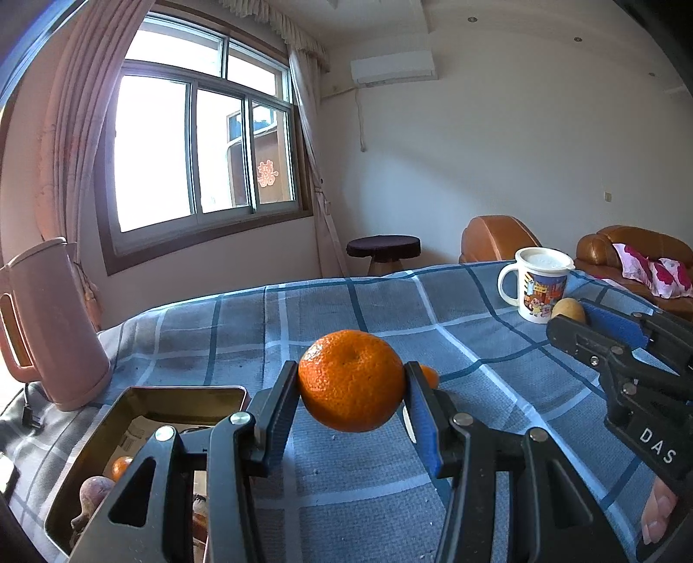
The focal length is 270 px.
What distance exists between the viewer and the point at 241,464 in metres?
0.059

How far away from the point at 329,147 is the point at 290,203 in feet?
2.647

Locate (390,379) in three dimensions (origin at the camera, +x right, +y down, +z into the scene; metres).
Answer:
(0.017, 0.032, 0.102)

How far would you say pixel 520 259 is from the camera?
33.4 cm

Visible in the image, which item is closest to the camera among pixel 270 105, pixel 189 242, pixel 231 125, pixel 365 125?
pixel 189 242

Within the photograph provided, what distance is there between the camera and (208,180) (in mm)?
1367

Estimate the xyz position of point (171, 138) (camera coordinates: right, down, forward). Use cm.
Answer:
(-97.6, -88.0, 102.3)

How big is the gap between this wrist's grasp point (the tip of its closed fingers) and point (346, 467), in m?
0.100

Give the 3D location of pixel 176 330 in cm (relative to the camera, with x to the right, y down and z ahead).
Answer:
(-25.9, 4.8, 34.0)

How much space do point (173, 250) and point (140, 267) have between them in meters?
0.207

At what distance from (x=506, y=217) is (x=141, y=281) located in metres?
1.922

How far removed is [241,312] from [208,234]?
3.852 feet

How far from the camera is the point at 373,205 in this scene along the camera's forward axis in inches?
98.17

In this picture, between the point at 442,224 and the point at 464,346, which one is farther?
the point at 442,224

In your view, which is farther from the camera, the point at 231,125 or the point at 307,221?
the point at 307,221

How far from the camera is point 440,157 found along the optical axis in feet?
6.894

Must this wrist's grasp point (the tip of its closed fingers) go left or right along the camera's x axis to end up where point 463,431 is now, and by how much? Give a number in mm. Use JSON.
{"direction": "right", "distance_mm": 36}

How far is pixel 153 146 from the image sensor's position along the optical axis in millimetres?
930

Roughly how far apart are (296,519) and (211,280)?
1.437 metres

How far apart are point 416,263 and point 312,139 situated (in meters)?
1.542

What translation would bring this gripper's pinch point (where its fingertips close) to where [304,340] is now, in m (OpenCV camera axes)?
(-0.058, 0.020, 0.211)

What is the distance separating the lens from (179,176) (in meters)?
1.146

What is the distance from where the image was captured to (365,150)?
90.65 inches

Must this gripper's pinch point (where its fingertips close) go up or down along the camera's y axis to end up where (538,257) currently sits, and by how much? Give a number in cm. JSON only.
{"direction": "up", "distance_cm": 10.0}

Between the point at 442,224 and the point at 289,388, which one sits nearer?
the point at 289,388

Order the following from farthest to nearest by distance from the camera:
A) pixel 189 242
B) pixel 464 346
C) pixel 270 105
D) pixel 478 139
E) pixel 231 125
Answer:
pixel 478 139 → pixel 270 105 → pixel 231 125 → pixel 189 242 → pixel 464 346

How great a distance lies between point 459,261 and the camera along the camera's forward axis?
218.1 centimetres
